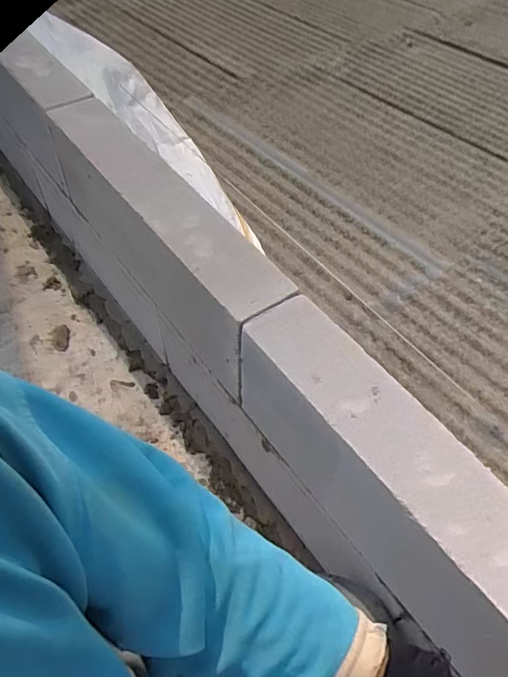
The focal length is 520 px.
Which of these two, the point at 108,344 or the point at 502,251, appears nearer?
the point at 108,344

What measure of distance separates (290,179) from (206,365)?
62.50 inches

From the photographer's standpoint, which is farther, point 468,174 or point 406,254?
point 468,174

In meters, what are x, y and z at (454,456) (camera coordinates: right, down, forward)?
(0.206, 0.121, 0.534)

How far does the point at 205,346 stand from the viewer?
0.784 m

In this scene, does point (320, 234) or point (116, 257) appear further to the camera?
point (320, 234)

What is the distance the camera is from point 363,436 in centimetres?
55.0

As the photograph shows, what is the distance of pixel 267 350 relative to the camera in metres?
0.606

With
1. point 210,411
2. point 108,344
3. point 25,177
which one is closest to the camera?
point 210,411

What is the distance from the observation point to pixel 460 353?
1.615 metres

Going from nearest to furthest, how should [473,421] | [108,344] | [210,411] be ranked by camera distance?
[210,411] < [108,344] < [473,421]

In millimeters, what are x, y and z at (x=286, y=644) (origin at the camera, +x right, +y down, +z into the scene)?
(23, 215, 366)

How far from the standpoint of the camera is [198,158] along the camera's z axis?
7.183 ft

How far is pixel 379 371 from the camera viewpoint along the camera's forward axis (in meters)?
0.594

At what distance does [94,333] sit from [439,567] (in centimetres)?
82.1

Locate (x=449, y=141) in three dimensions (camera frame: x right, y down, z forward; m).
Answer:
(0.948, -0.956, 2.526)

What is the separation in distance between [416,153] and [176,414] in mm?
1976

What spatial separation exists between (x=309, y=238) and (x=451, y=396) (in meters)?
0.798

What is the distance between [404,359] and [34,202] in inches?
44.92

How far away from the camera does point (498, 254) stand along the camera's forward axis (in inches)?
75.80

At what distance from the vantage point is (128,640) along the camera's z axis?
0.340 m

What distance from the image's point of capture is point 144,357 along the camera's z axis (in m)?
1.077

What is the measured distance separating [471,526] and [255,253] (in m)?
0.407
